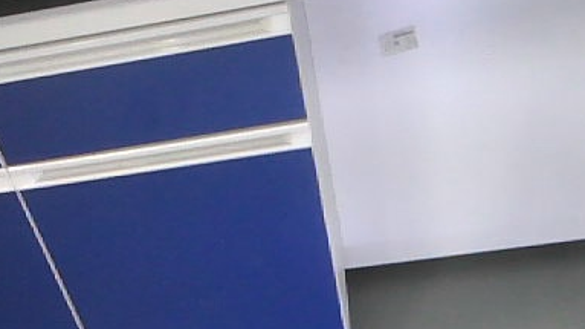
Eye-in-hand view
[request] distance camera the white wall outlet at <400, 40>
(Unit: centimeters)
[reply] 120.4
